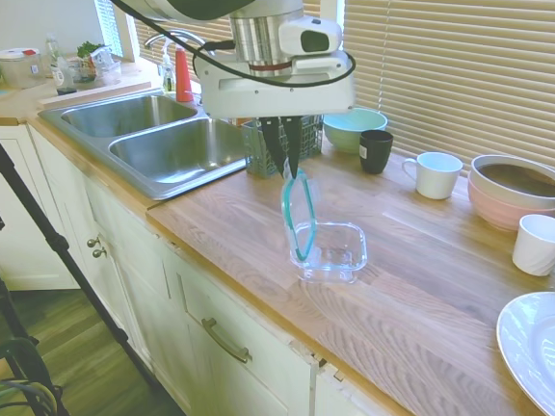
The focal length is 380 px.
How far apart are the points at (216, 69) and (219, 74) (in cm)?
0.7
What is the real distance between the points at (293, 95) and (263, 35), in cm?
8.5
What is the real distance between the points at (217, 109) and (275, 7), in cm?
15.4
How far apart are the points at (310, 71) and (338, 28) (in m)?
0.057
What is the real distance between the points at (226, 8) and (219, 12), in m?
0.008
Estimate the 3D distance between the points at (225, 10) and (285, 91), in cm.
13.2
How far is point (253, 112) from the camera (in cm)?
49.2
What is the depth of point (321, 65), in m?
0.445
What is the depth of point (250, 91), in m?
0.478
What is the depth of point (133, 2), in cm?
39.3
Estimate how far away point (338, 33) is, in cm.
41.8
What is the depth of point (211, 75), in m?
0.475
